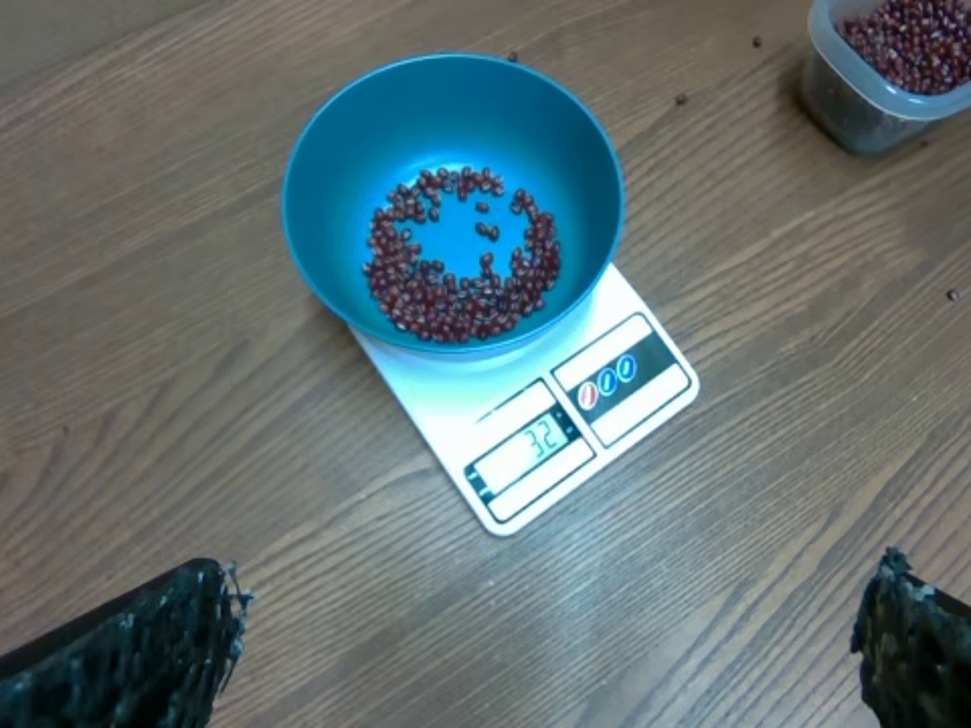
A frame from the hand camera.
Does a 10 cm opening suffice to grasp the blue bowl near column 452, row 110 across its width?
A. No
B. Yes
A.

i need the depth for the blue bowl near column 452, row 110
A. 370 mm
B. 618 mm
A.

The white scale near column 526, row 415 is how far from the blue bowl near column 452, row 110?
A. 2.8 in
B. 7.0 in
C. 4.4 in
B.

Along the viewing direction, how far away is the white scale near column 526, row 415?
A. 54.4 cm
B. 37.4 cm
B.

